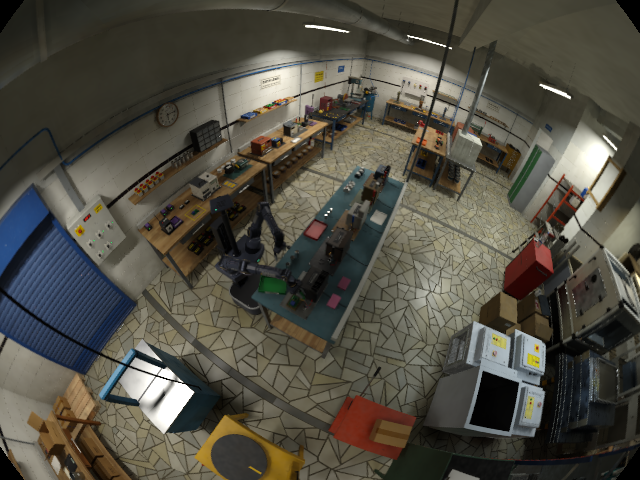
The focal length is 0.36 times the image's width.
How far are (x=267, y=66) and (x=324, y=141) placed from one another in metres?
2.089

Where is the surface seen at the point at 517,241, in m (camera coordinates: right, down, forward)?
(4.398, 0.033, 3.782)

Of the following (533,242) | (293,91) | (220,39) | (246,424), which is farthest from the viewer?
(293,91)

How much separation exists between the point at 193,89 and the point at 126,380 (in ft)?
10.586

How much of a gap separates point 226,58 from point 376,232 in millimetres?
3020

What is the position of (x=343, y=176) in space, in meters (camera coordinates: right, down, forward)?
(0.482, -1.302, 4.569)

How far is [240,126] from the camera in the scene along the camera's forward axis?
10.419 ft

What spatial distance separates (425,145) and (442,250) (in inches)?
86.69

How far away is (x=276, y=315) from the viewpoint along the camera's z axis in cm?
242.0

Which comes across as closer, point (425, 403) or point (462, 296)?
point (425, 403)

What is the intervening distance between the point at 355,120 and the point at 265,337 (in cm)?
634.1

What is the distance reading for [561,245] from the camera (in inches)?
100.18

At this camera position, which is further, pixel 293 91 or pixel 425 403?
pixel 293 91

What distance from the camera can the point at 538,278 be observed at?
233.9 cm

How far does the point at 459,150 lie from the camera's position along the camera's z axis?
12.338 feet

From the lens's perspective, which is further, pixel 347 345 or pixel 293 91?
pixel 293 91

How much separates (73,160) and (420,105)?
26.402ft

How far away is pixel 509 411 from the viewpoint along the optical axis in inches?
49.53

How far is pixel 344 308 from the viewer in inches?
73.24

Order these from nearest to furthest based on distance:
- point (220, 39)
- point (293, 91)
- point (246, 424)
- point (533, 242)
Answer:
point (246, 424), point (220, 39), point (533, 242), point (293, 91)

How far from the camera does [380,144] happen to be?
575.6 centimetres

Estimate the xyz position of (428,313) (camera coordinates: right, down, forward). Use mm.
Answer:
(1459, 988, 2743)

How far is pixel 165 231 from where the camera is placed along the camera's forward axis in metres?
2.219
